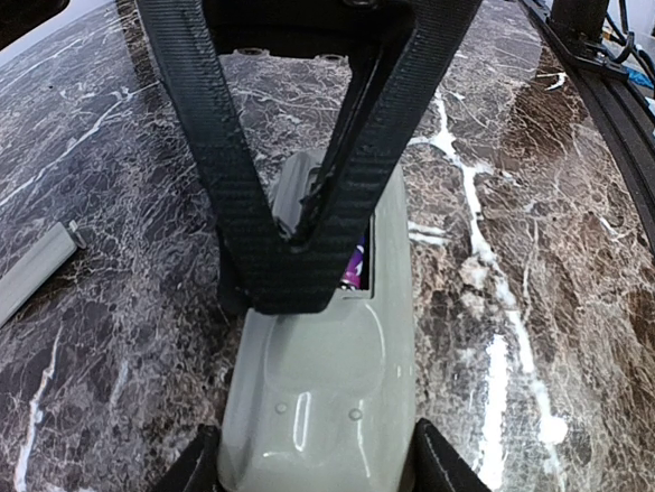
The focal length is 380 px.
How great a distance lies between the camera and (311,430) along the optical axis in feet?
0.27

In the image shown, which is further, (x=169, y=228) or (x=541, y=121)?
(x=541, y=121)

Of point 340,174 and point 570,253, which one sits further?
point 570,253

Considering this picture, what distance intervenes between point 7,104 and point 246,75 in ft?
0.86

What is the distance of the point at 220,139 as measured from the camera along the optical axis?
61 millimetres

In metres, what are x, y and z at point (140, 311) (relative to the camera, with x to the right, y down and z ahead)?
(-0.068, 0.024, 0.127)

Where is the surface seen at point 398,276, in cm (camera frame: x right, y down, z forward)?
(2.1, 0.9, 11.3)

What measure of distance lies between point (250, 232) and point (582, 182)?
18.3 centimetres

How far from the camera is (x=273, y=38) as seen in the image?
7.5 cm

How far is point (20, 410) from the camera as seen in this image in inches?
3.84

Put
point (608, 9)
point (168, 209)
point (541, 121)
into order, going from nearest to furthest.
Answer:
point (168, 209) < point (541, 121) < point (608, 9)

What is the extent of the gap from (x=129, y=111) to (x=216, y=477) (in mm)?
231

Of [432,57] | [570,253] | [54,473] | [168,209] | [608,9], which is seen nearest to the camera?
[432,57]

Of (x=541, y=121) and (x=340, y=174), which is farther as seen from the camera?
(x=541, y=121)

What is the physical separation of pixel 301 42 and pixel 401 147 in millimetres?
34

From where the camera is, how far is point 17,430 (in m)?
0.09

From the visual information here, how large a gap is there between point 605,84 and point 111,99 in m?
0.41

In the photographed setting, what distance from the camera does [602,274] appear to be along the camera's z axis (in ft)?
0.44

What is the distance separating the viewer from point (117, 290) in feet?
0.43

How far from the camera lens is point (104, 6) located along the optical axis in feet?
1.69

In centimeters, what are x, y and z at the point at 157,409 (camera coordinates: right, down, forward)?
(-5.2, 5.1, 10.4)

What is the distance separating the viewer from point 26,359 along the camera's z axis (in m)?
0.11
